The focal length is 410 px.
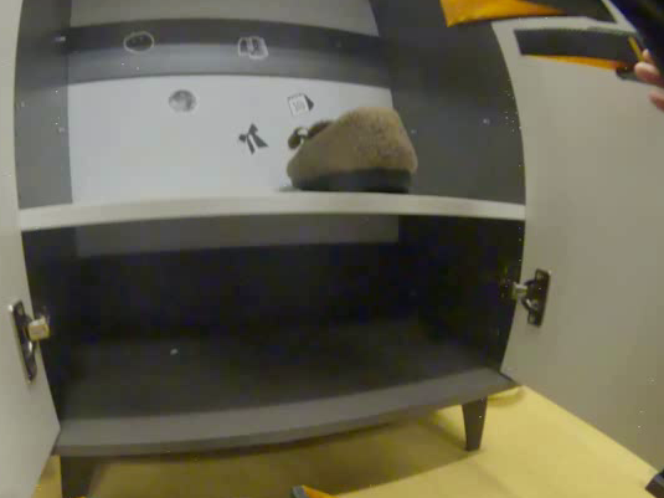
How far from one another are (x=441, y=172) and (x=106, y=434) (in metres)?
0.541

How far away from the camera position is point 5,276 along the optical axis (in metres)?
0.185

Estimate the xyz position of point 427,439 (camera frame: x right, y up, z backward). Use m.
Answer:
(0.138, -0.248, -0.431)

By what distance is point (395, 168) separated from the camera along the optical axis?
13.43 inches

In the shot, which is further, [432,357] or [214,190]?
[214,190]

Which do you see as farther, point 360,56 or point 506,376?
point 360,56

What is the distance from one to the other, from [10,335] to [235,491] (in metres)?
0.266

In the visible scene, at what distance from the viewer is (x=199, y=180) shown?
1.799 ft

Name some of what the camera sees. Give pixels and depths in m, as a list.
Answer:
- cabinet (256, 419): 0.287 m
- shelved shoe (353, 152): 0.345 m

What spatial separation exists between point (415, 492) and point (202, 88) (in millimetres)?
642

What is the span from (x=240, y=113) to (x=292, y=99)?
8.9 cm

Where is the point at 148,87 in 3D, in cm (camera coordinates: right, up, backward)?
(-24.1, 28.1, -49.8)

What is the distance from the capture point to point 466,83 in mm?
471

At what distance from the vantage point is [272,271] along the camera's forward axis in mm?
534

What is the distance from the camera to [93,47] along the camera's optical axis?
45.2 centimetres

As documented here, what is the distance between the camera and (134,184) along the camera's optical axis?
1.678 feet

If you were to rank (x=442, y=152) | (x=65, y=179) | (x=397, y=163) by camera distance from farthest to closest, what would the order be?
(x=442, y=152) → (x=65, y=179) → (x=397, y=163)

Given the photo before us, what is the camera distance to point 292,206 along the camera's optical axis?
0.970 ft
